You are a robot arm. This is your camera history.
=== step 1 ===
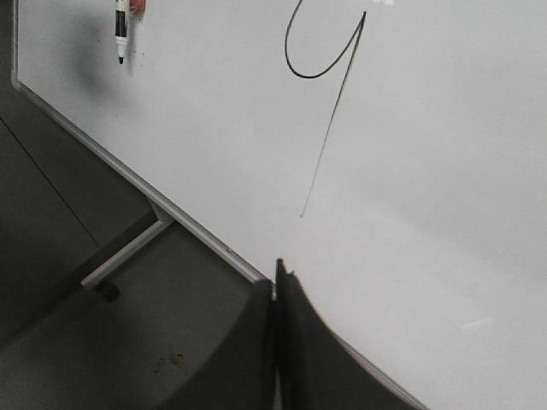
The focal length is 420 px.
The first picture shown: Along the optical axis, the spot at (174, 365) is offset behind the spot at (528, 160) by 84.5 centimetres.
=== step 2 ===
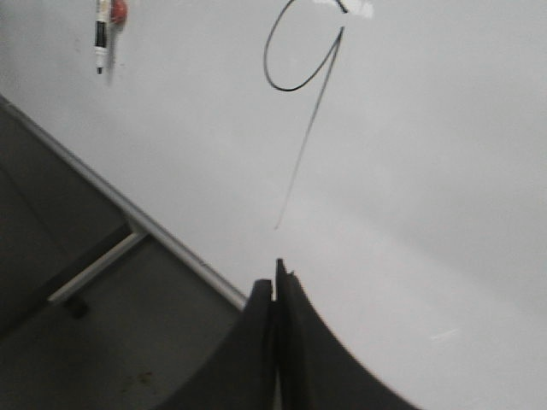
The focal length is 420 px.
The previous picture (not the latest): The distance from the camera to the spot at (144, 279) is 129.3 centimetres.
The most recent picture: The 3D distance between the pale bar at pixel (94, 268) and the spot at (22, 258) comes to 22.0 centimetres.
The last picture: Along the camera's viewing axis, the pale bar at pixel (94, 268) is 123.3 centimetres out.
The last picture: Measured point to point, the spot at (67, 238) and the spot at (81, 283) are 16.6 centimetres apart.
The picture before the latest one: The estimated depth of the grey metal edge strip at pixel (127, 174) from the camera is 57.8 centimetres.
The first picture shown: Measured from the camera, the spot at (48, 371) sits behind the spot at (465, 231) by 82.7 centimetres.
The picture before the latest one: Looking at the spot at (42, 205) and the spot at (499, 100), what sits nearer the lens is the spot at (499, 100).
